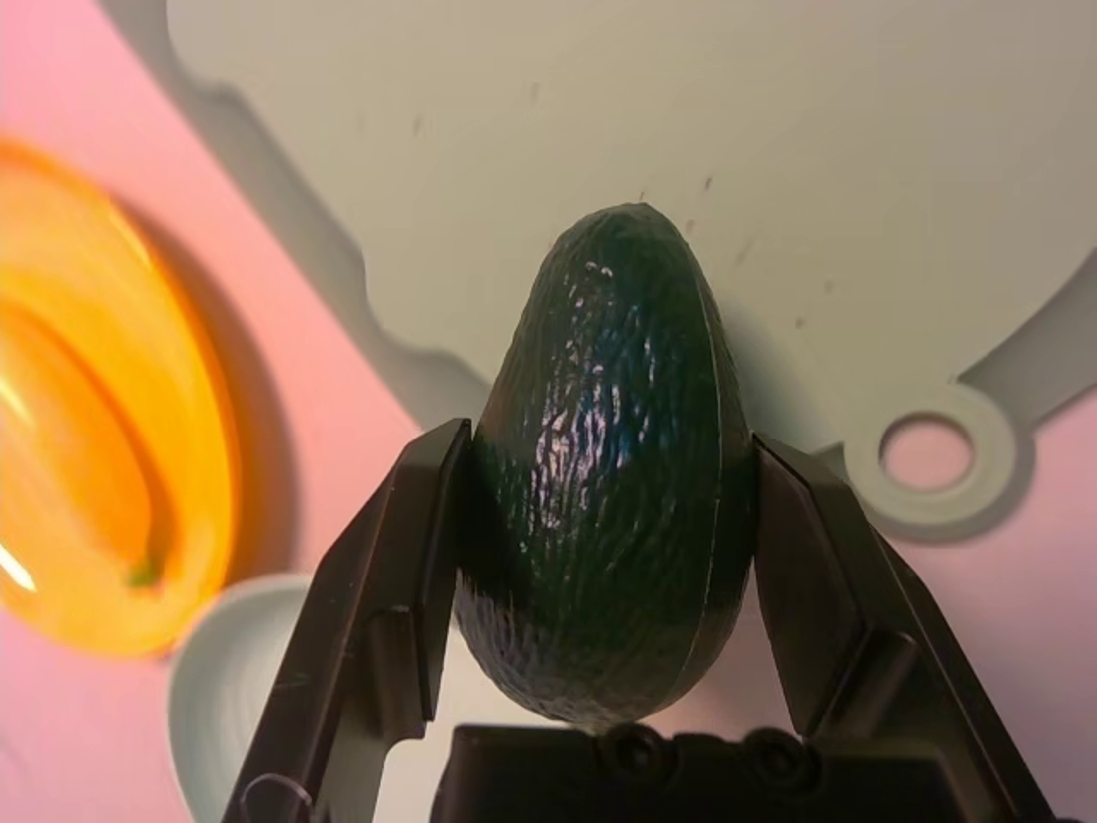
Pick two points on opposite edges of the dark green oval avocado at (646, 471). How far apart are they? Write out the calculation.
Real size ≈ 4.7 cm
Edges: (474, 452), (755, 484)
Apparent size = √((755 − 474)² + (484 − 452)²) = 283 px
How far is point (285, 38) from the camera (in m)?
0.196
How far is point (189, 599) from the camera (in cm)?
25.3
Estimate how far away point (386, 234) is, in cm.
19.8
